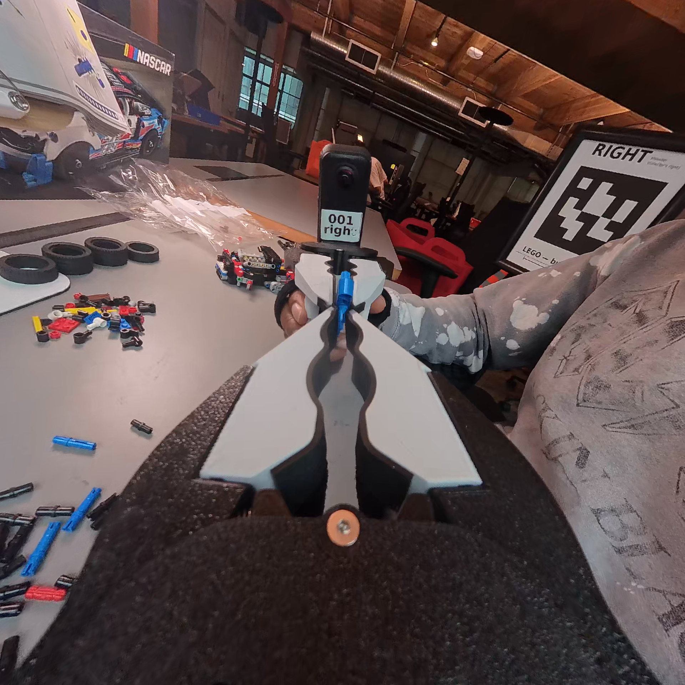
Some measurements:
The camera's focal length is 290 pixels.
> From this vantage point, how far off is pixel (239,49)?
4.262 m
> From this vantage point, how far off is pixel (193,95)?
2.889 m
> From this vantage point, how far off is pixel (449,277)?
0.999 m
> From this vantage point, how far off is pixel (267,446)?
0.070 m
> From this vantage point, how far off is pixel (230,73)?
4.251 m
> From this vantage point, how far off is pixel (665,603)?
0.171 m
